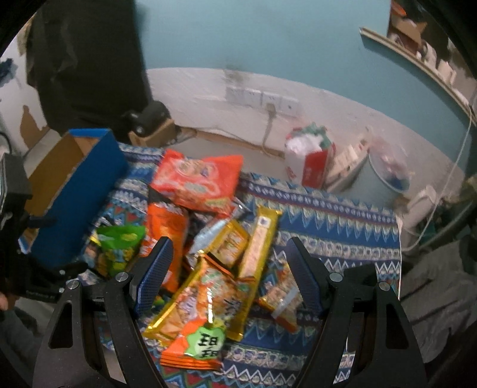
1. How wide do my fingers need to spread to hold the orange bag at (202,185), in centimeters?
8.3
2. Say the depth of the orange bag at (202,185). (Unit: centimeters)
29.4
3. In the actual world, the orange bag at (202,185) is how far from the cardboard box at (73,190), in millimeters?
266
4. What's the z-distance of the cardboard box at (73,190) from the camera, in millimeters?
264
